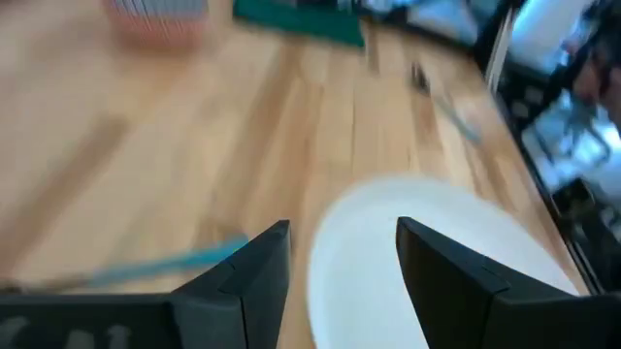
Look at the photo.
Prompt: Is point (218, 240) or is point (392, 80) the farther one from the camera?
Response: Point (392, 80).

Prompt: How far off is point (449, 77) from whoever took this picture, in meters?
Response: About 0.531m.

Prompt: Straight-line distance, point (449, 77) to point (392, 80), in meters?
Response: About 0.137m.

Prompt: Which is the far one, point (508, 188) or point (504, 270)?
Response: Point (508, 188).

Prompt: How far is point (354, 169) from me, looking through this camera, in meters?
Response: About 0.324m.

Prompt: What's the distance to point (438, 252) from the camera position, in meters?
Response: About 0.077m.

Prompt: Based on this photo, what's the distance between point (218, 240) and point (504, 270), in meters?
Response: About 0.203m.

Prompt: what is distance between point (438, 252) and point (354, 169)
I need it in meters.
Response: About 0.249m.

